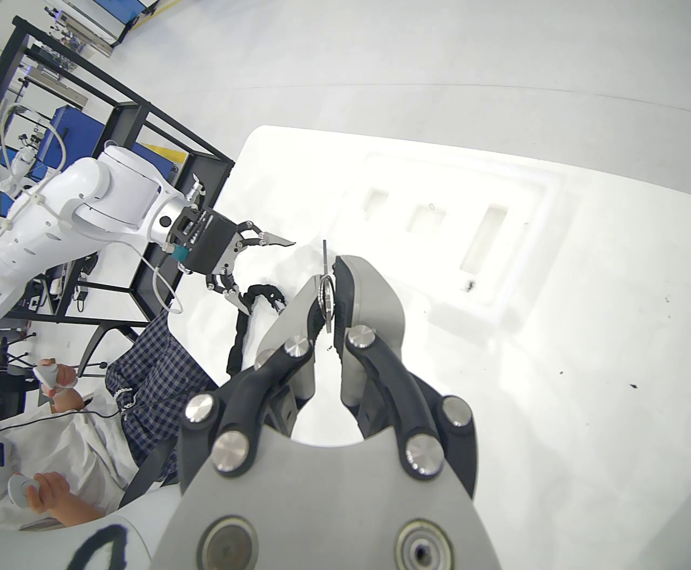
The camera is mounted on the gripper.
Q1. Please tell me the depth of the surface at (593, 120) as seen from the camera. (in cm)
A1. 81.0

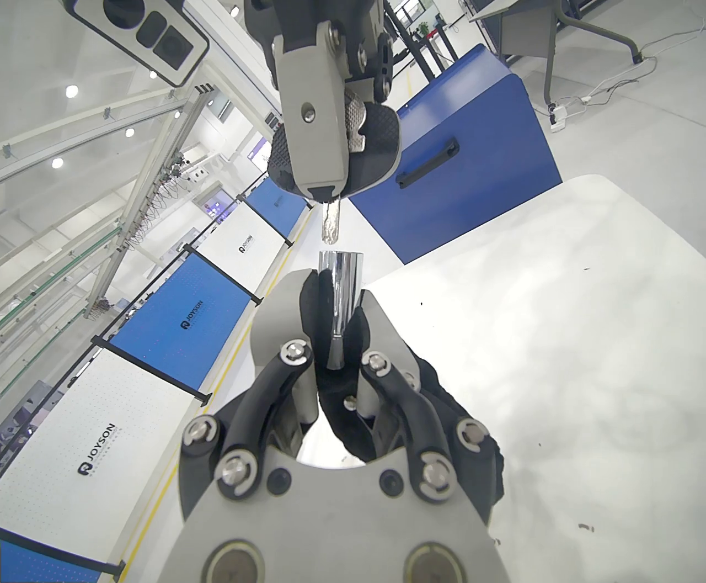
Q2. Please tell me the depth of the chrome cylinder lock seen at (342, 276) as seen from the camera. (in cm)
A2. 12.2

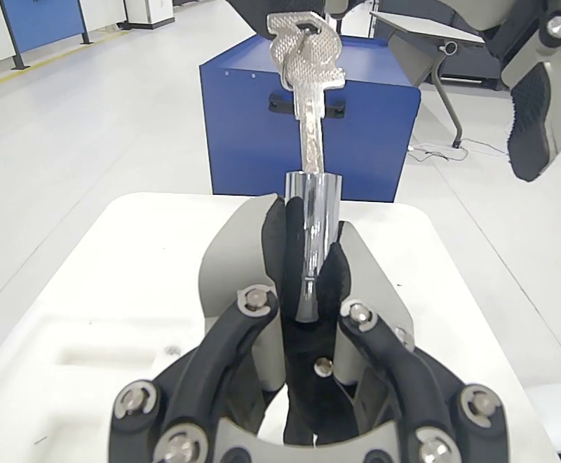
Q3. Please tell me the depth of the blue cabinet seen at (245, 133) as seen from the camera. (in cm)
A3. 66.9

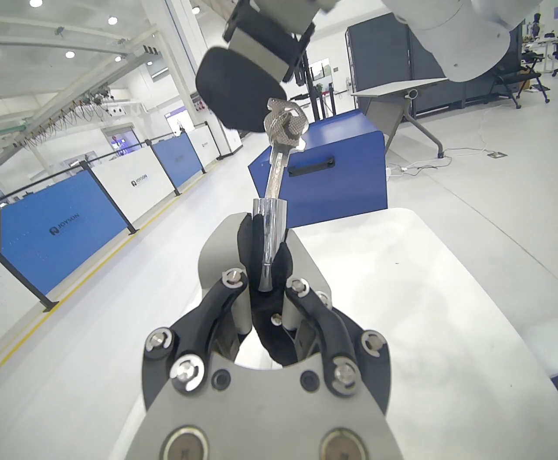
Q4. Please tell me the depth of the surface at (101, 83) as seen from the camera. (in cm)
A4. 419.1

